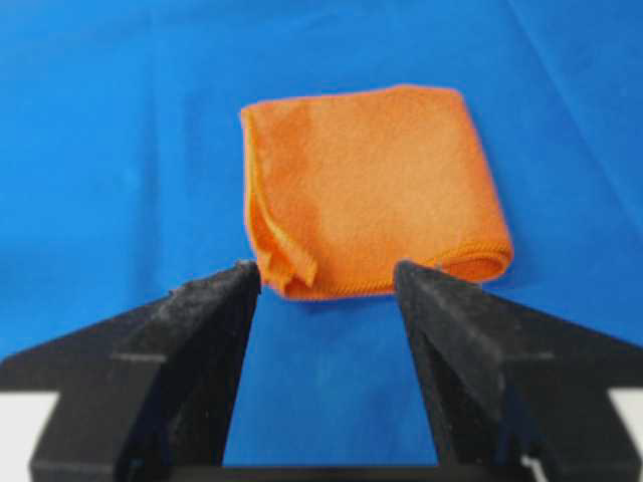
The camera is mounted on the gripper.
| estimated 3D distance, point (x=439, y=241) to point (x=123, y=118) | 24.2 cm |
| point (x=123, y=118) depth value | 45.6 cm |
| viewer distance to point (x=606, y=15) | 47.9 cm |
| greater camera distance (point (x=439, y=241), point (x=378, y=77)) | point (x=378, y=77) |
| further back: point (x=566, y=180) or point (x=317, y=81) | point (x=317, y=81) |
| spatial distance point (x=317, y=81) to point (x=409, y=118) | 8.2 cm |
